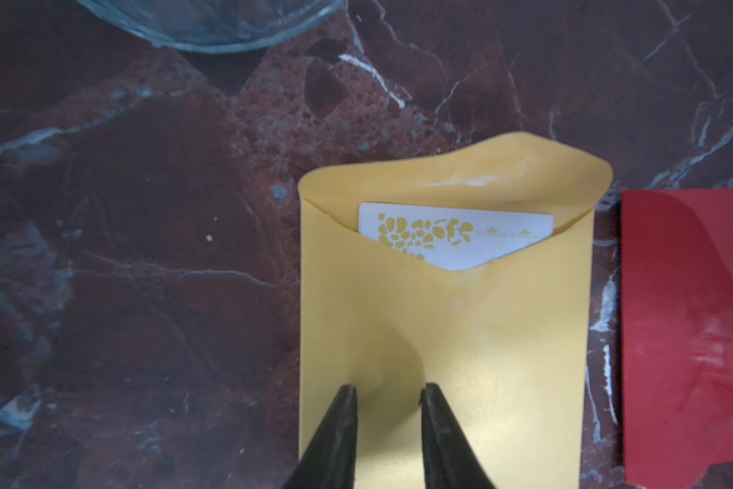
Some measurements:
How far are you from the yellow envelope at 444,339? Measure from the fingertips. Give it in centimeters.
About 2.7 centimeters.
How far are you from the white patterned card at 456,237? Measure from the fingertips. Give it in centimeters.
About 5.8 centimeters.
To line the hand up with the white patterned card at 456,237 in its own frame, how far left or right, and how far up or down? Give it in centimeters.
Right 2.4 centimeters and up 4.5 centimeters.
